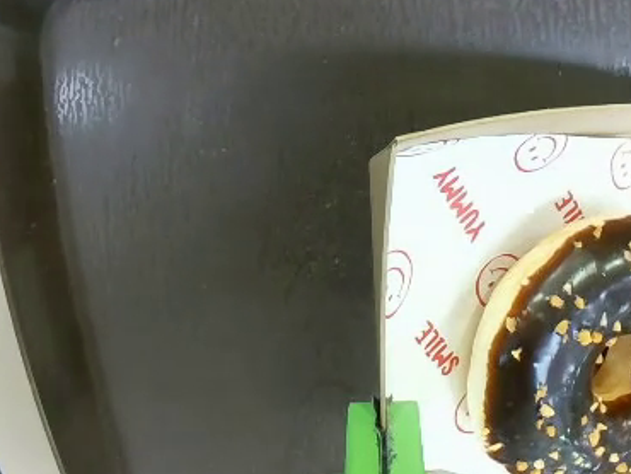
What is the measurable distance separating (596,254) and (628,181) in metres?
0.029

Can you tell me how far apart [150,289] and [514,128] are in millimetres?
172

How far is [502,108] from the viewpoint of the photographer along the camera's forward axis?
0.708 feet

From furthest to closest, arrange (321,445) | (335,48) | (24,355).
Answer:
(321,445) → (24,355) → (335,48)

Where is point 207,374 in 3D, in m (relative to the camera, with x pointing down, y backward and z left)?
(0.061, -0.270, 0.049)

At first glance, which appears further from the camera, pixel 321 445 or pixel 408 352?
pixel 321 445

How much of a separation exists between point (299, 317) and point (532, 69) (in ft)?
0.444

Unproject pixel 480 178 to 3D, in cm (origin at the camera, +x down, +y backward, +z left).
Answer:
(-1.4, -14.6, -4.0)

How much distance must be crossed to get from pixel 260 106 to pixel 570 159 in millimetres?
119

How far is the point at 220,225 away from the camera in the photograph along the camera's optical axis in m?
0.245

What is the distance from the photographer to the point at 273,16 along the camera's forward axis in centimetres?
21.5

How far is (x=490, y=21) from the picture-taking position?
206 mm

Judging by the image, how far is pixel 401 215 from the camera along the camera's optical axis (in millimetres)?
143

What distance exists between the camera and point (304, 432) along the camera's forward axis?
0.275 m

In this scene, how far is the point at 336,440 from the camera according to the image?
0.275 metres

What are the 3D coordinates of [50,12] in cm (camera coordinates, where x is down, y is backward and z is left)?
(-8.9, -22.2, 10.8)

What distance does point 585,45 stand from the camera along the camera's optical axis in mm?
203

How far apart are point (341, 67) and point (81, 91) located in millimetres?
105

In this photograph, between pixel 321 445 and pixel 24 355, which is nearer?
pixel 24 355

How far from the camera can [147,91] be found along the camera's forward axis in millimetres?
229

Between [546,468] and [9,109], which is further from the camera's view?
[9,109]

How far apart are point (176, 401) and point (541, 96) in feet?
0.678

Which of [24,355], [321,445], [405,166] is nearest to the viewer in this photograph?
[405,166]
